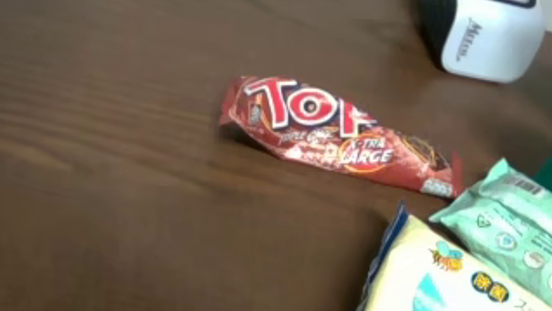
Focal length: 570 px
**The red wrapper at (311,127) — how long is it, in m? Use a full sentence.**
Taking its longest dimension, the red wrapper at (311,127) measures about 0.156 m.

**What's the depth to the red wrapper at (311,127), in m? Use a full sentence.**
The red wrapper at (311,127) is at a depth of 0.333 m.

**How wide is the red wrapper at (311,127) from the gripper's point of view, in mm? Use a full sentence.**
Side to side, the width of the red wrapper at (311,127) is about 38 mm.

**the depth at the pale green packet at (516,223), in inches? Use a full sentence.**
In this image, the depth of the pale green packet at (516,223) is roughly 12.8 in.

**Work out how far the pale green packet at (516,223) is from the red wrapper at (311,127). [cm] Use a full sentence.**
The distance separating the pale green packet at (516,223) and the red wrapper at (311,127) is roughly 13.1 cm.

